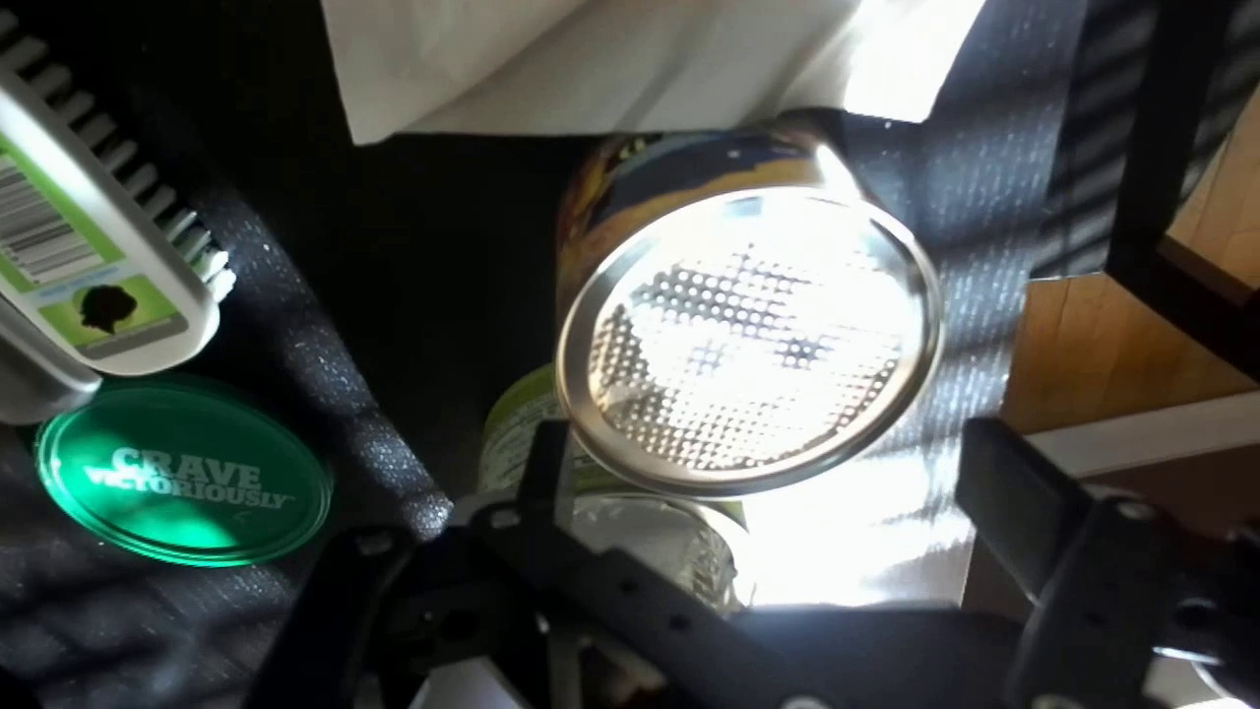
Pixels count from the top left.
Checking the green lid at pixel [177, 471] against the shiny silver lid at pixel [750, 336], the one with less depth is the shiny silver lid.
The width of the shiny silver lid at pixel [750, 336] is 8.3 cm.
